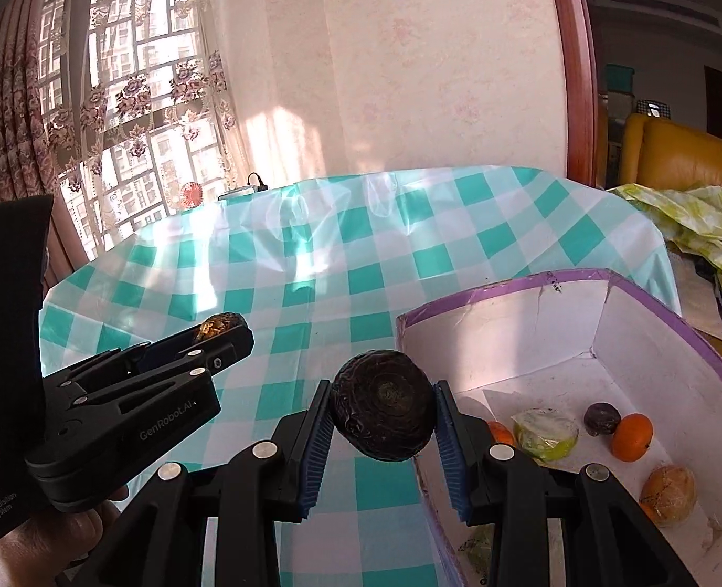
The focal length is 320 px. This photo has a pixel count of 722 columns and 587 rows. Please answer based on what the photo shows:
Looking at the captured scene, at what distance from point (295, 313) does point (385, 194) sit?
261 millimetres

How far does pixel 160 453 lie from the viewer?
87mm

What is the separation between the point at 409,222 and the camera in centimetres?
55.5

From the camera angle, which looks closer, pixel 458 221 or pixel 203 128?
pixel 458 221

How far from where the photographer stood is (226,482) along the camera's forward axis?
0.063 meters

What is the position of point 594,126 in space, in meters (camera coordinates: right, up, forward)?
(0.487, 0.370, 0.489)

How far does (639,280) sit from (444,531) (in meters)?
0.324

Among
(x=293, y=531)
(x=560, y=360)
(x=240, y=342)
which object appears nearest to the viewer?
(x=240, y=342)

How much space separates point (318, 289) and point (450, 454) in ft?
1.537

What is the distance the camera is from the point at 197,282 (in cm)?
56.0

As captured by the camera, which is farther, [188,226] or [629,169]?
[629,169]

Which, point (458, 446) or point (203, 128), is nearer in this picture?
point (458, 446)

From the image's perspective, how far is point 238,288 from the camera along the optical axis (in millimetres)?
558

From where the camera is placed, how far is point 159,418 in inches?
3.52

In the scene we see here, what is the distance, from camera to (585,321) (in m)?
0.294

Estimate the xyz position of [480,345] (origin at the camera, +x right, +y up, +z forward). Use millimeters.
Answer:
(115, -49, 294)

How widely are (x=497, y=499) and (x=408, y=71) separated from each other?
99.2 cm

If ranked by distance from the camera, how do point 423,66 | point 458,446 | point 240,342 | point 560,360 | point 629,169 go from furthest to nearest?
point 629,169 → point 423,66 → point 560,360 → point 240,342 → point 458,446

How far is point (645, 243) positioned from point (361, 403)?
354 millimetres

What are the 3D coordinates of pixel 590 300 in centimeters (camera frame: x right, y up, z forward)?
(24.2, -0.4, 28.1)

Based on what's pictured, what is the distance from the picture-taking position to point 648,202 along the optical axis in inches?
25.56

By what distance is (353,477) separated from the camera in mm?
257

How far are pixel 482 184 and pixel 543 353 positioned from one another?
341 mm
